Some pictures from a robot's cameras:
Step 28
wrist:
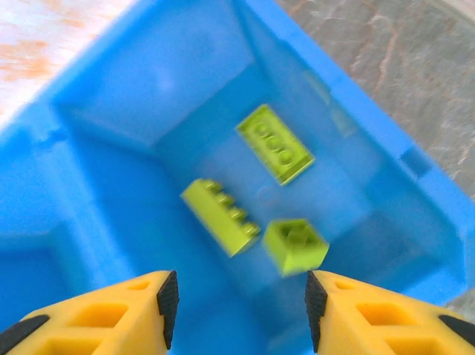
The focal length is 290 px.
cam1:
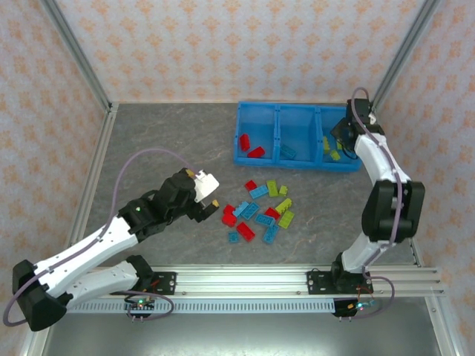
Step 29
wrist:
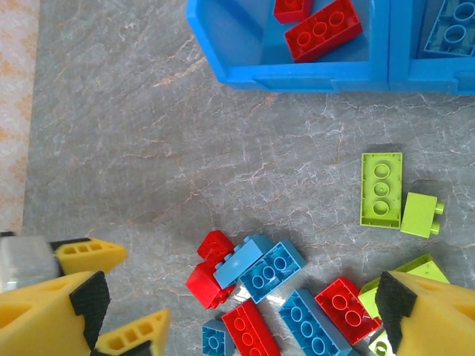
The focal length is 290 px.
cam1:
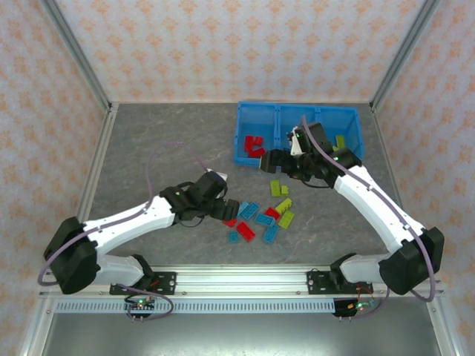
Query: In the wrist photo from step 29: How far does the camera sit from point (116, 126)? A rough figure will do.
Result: Roughly 45 centimetres.
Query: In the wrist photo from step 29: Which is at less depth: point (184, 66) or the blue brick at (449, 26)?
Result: The blue brick at (449, 26).
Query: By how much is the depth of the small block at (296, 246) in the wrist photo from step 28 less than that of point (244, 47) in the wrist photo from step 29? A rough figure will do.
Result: 10 centimetres.
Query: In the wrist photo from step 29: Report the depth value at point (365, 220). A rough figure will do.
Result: Roughly 26 centimetres.
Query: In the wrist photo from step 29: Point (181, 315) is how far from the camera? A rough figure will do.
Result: Roughly 37 centimetres.
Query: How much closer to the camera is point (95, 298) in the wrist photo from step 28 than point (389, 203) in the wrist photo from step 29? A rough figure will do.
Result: 18 centimetres.
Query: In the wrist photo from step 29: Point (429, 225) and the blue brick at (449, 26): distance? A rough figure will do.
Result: Roughly 16 centimetres.
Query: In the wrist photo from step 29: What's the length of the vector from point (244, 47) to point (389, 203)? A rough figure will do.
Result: Roughly 20 centimetres.
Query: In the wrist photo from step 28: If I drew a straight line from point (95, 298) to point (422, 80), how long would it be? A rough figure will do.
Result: Roughly 26 centimetres.
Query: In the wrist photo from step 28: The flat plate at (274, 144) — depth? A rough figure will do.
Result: Roughly 24 centimetres.
